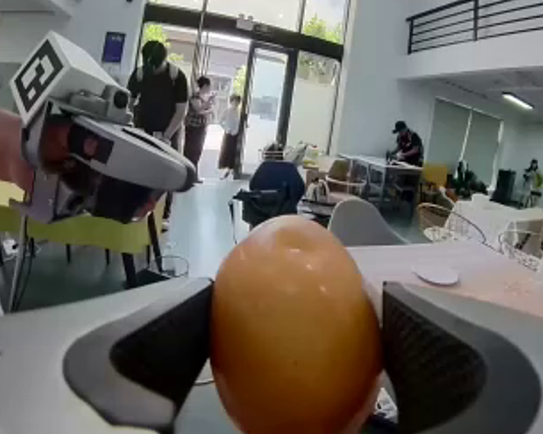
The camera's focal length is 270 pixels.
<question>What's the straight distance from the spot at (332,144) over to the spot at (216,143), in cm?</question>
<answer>Just about 210.4cm.</answer>
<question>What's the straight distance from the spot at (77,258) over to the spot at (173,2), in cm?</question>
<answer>Just about 393.5cm.</answer>
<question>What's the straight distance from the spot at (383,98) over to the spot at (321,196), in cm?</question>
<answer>Just about 263.5cm.</answer>
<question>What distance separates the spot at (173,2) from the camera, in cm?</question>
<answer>331.7cm or so.</answer>
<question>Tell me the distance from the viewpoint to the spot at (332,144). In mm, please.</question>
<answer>About 4747mm.</answer>
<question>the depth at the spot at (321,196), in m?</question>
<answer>Close to 3.582m.</answer>
